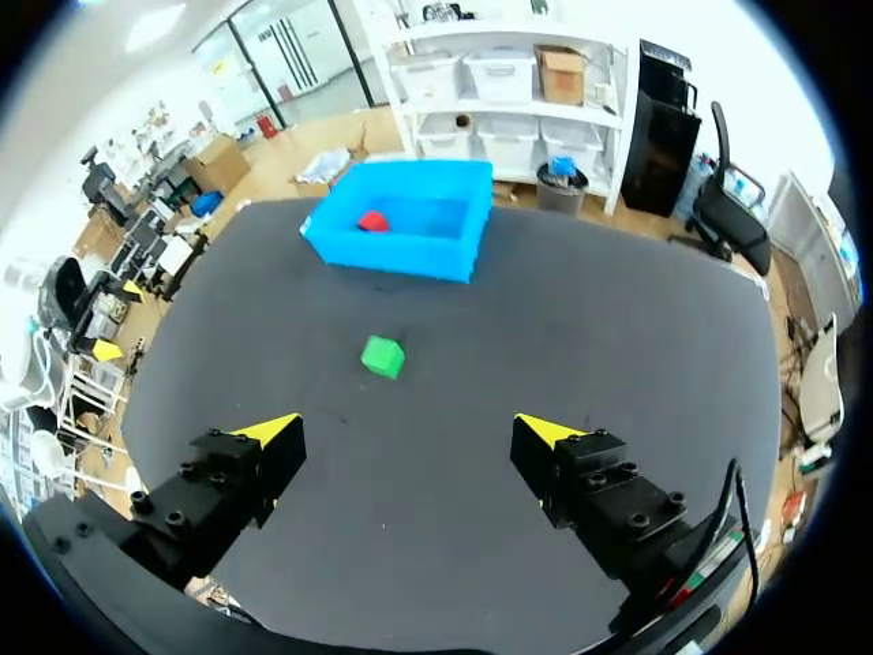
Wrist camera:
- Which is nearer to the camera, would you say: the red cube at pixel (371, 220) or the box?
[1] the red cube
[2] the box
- [2]
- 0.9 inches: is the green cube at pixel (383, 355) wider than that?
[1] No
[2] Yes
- [2]
